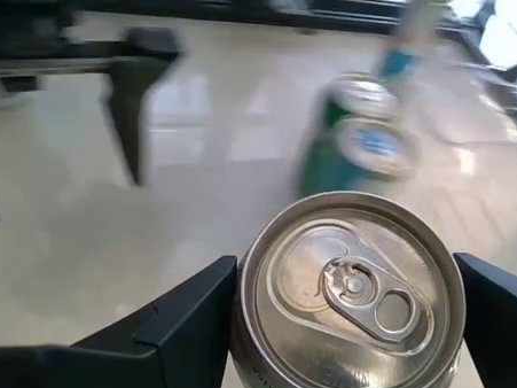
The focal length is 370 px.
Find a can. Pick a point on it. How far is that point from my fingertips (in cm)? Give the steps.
Where the fingertips would meet: pixel (346, 271), depth: about 10.9 cm
Can: pixel (349, 305), depth: about 8.9 cm
Forward = object depth - fingertip depth = 8.9 - 10.9 = -2.0 cm
Right of the fingertips: about -0.1 cm
Down from the fingertips: about 0.5 cm
Total distance = sqrt(forward^2 + right^2 + down^2) = sqrt((-2.0)^2 + (-0.1)^2 + 0.5^2) = 2.1 cm
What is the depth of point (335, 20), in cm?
57.0
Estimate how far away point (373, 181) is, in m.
0.24
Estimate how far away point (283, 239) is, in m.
0.10
